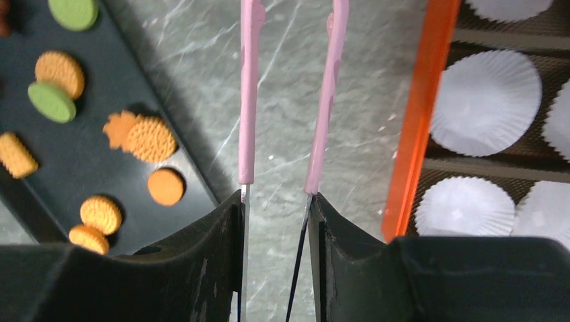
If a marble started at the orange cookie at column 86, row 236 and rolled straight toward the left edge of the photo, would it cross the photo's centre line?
no
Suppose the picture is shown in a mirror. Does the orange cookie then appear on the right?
yes
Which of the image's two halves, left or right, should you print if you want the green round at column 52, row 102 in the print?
left
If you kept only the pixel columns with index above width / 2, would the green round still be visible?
no
